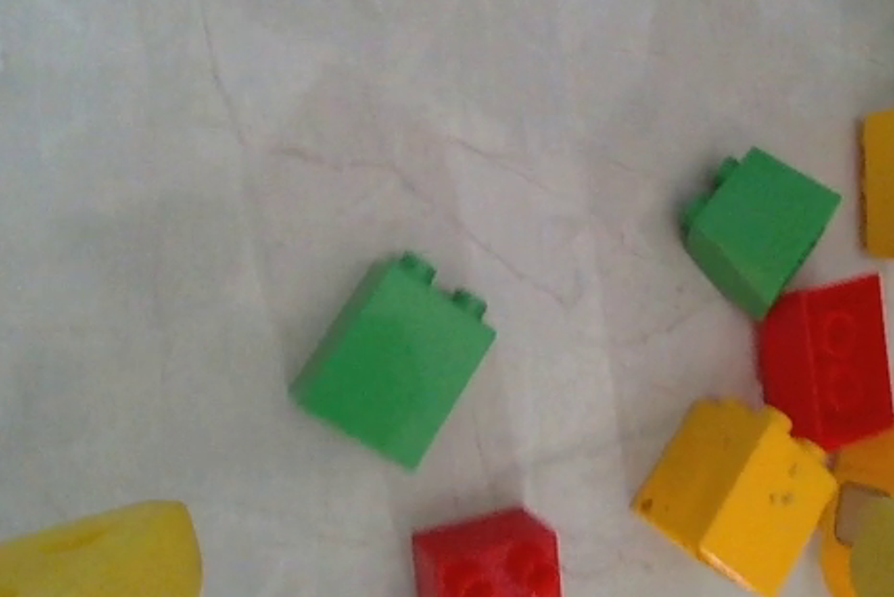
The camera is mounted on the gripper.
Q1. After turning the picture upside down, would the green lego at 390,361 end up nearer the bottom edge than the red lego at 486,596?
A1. yes

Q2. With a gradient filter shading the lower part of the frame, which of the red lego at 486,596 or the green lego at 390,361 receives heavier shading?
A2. the red lego

